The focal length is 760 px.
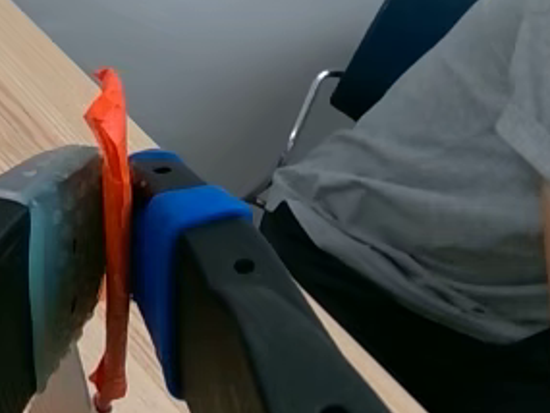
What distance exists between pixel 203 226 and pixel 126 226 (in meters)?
0.02

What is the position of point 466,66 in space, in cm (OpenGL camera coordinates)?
(18.4, 13.7, -75.3)

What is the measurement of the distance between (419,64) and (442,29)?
82 mm

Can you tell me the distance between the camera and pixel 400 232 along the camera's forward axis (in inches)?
31.15

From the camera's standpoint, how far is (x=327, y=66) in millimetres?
1075

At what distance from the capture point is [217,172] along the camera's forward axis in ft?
3.96

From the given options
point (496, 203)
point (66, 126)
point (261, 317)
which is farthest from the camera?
point (496, 203)

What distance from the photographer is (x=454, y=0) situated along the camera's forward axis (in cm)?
88.7

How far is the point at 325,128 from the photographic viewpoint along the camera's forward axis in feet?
3.45

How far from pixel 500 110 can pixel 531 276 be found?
168mm

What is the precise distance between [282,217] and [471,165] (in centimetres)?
22.0

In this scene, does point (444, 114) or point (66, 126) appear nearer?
point (66, 126)

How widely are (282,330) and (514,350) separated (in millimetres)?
811

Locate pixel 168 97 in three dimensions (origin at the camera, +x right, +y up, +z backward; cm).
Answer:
(-15.5, 15.8, -108.1)

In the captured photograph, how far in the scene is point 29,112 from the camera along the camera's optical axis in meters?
0.58

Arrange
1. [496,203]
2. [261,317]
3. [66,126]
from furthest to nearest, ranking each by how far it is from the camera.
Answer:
[496,203] > [66,126] > [261,317]

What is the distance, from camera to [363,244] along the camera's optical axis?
2.672 feet

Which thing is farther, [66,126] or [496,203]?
[496,203]

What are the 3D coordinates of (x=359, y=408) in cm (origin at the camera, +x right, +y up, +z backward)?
(0.7, -1.8, -7.0)

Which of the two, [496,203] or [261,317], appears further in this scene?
[496,203]

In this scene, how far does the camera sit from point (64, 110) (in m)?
0.60

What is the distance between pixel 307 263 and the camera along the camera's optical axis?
2.759 ft

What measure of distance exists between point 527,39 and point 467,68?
0.10 m
